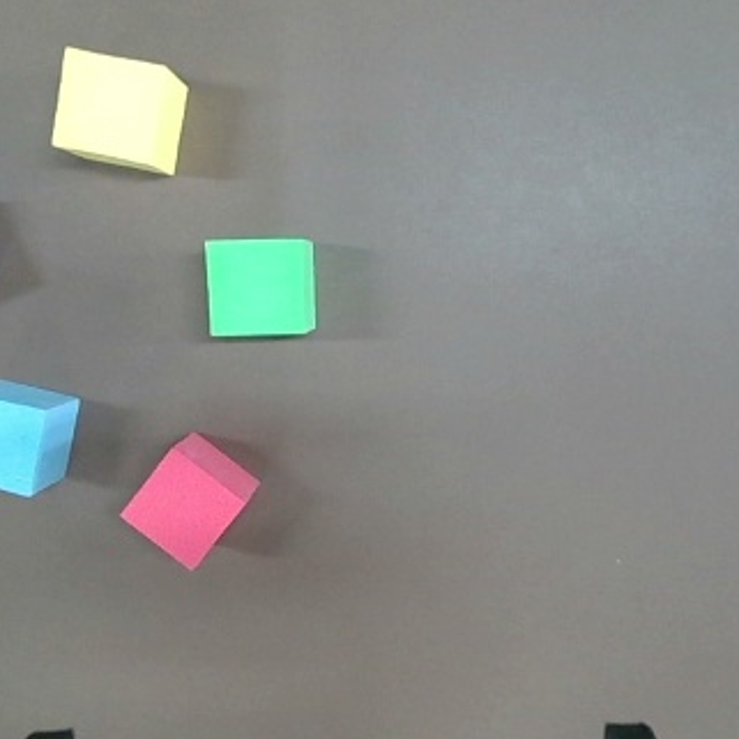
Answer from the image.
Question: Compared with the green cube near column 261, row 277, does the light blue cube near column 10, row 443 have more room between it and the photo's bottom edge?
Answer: no

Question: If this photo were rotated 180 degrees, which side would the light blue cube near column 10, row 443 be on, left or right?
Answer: right

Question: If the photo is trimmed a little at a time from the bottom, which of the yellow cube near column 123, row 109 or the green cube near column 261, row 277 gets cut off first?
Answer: the green cube

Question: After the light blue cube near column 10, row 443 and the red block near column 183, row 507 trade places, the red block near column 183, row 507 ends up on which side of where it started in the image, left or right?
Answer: left

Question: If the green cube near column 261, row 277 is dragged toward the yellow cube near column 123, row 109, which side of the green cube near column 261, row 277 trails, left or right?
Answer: right

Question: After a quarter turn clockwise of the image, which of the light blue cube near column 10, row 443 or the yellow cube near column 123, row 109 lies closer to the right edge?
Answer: the yellow cube

